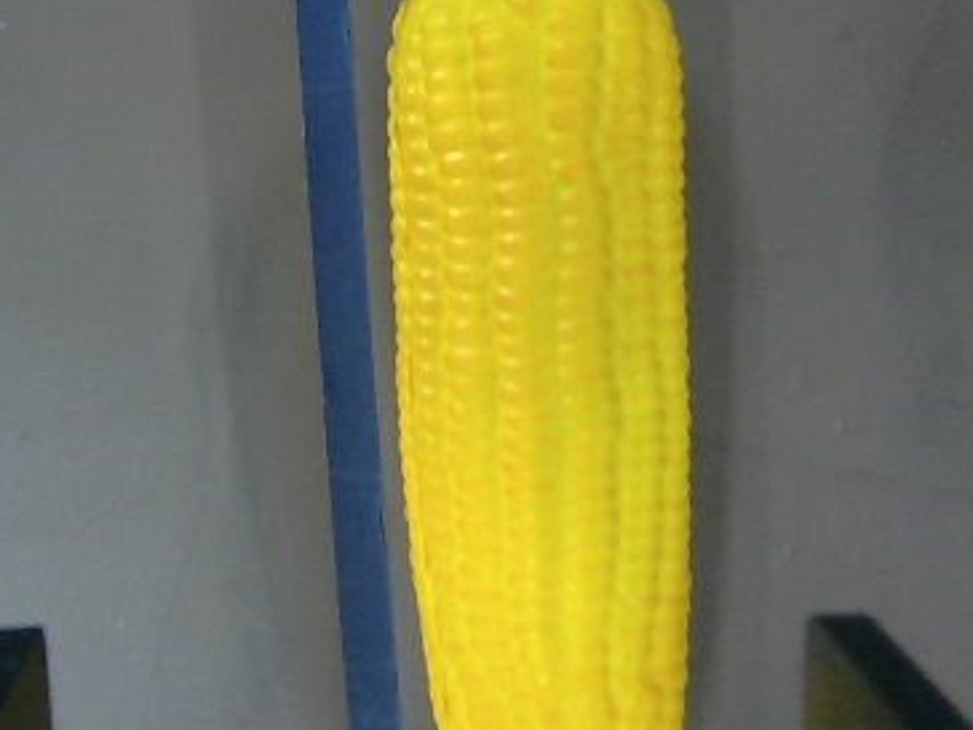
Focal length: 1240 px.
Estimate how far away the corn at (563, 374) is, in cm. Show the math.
Real span: about 4.7 cm
Endpoints: (397, 377), (688, 372)
Apparent span = sqrt((688 - 397)^2 + (377 - 372)^2) = 291 px
Depth = focal length * real span / apparent span = 1240 * 4.7 / 291 = 20.0 cm
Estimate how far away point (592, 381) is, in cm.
18.9
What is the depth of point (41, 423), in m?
0.236
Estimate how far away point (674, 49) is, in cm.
19.8
